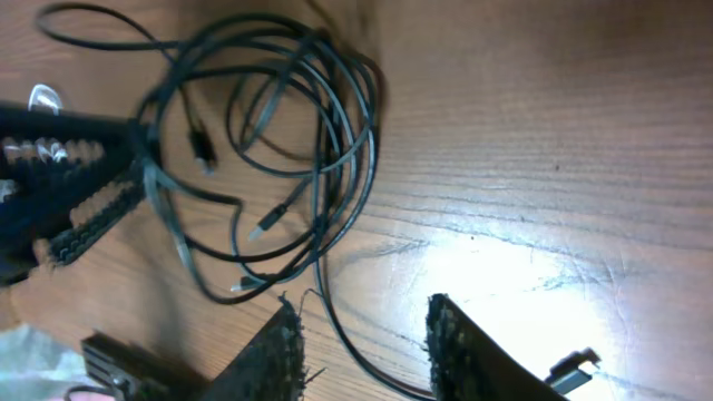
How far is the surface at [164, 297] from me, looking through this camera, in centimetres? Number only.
41.8

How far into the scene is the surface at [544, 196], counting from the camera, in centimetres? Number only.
19.1

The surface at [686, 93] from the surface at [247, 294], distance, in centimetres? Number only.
32.8

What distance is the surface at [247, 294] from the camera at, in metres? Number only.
0.332

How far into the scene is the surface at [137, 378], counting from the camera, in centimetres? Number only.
43.1

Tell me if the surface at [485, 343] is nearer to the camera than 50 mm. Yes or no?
No.

